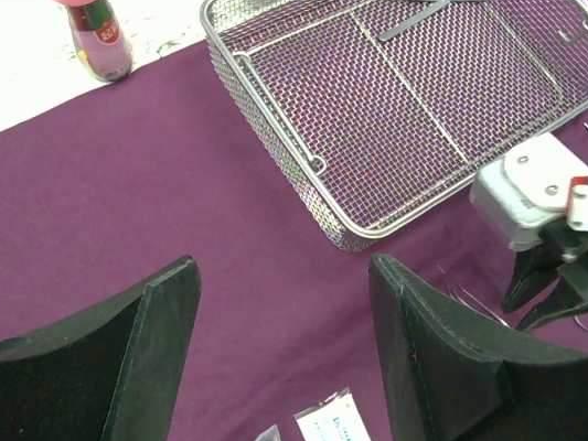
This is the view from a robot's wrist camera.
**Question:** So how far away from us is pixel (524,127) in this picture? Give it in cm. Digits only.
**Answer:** 43.8

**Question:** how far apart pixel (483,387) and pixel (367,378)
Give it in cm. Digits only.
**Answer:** 30.7

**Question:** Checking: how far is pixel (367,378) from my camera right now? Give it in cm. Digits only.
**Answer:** 34.5

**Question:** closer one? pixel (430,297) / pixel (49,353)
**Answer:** pixel (49,353)

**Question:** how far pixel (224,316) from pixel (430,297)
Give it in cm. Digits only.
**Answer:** 26.7

